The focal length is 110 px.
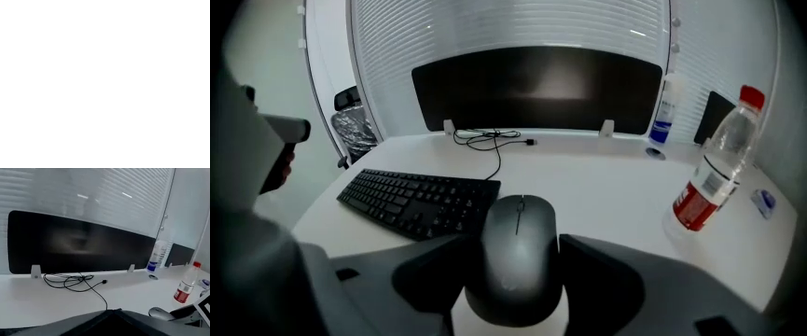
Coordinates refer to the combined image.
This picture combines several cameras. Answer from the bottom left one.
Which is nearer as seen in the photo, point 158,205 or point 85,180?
point 85,180

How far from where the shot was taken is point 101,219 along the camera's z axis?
0.53 metres

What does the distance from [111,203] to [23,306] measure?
1.786ft

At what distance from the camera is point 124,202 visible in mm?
557

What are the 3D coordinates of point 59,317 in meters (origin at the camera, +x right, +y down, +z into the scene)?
(-0.130, 0.184, 0.279)

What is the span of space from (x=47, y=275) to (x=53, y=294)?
117 mm

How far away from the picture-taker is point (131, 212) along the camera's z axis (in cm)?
59.6

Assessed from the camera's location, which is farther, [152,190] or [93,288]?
[152,190]

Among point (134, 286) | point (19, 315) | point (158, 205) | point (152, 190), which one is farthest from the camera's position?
point (158, 205)

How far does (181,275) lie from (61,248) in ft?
3.30

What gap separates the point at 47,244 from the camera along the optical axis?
15.73 inches

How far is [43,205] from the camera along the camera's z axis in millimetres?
384

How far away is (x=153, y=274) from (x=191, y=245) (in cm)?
87.0

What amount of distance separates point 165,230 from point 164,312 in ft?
2.31

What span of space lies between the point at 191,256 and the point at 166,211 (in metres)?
0.99

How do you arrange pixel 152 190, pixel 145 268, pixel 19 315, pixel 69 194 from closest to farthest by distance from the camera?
pixel 19 315 → pixel 69 194 → pixel 152 190 → pixel 145 268

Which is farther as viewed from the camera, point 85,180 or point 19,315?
point 85,180

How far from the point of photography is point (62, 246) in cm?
43.3

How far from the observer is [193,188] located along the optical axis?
2.687ft

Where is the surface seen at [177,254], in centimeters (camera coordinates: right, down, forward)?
(73.6, 2.2, 100.7)

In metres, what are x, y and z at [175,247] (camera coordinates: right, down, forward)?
(0.668, -0.043, 0.939)

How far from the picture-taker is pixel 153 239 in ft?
2.33

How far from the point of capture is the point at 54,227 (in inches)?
15.38
